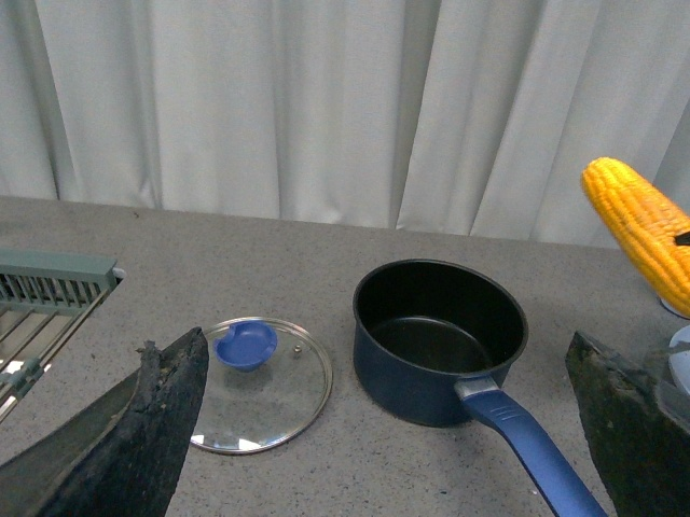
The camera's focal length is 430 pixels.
* **side shift to align with the corn (centimetres):** 21 right
* **the pot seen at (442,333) side relative to gripper (left/right):** right
* **the pot ahead of fingertips along the gripper's pointing direction (centimetres):** 32
